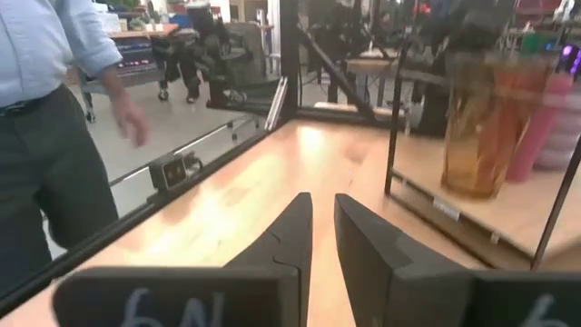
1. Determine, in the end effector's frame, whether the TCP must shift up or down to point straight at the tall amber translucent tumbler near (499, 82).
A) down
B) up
B) up
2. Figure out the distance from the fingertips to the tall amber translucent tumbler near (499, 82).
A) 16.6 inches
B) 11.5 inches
B) 11.5 inches
